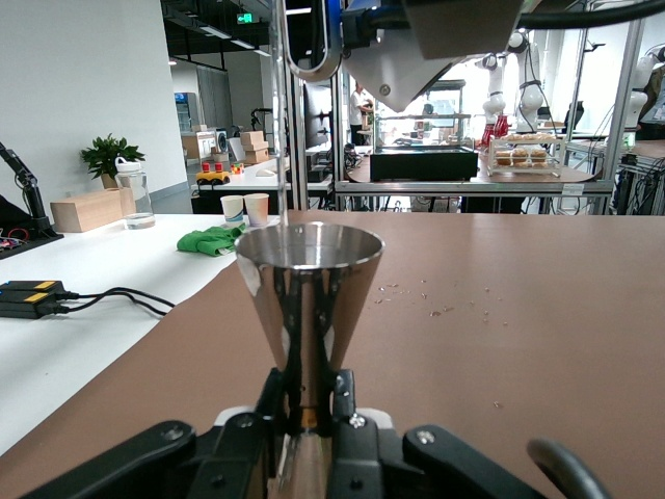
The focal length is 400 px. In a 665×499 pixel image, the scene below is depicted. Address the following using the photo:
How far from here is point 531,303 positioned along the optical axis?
0.649 meters

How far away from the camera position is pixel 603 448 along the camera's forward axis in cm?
36.6

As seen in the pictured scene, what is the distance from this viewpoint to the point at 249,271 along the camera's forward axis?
11.8cm

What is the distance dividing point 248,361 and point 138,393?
0.427ft

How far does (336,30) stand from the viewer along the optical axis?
0.768ft

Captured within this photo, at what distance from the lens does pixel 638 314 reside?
0.600 meters

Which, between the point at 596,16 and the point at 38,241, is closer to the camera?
the point at 596,16

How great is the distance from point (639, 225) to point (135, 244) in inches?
52.28

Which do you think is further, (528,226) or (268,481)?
(528,226)

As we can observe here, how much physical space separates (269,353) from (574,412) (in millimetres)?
355

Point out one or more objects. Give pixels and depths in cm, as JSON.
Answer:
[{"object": "jigger", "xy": [310, 301], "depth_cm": 11.5}]

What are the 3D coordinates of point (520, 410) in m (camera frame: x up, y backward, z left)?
(-0.163, -0.416, -0.192)

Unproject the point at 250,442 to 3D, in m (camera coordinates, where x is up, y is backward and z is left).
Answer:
(-0.054, -0.114, 0.024)

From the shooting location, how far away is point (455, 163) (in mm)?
1801

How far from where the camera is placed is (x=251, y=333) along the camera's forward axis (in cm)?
58.2

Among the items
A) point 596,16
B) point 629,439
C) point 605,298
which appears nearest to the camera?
point 596,16

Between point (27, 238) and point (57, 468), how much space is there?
0.959 m

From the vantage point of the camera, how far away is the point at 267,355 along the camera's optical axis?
0.528 meters
